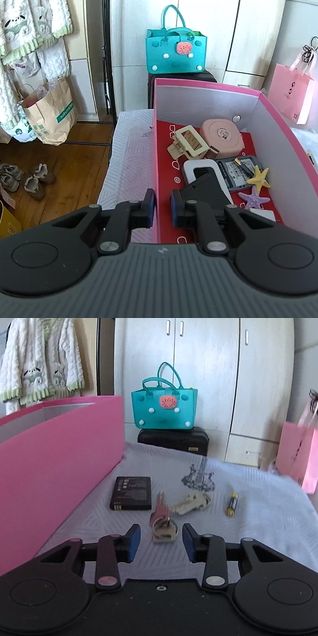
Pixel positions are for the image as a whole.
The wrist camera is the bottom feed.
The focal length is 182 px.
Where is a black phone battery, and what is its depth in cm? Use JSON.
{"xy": [132, 493], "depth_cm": 22.5}
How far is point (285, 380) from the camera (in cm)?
71.7
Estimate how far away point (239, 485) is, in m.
0.257
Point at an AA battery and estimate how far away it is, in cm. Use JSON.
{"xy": [232, 504], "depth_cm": 21.4}
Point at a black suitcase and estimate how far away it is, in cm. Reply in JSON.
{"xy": [173, 440], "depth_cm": 83.9}
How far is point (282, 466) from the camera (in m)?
0.743
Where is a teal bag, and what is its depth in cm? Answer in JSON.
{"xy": [163, 408], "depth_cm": 80.1}
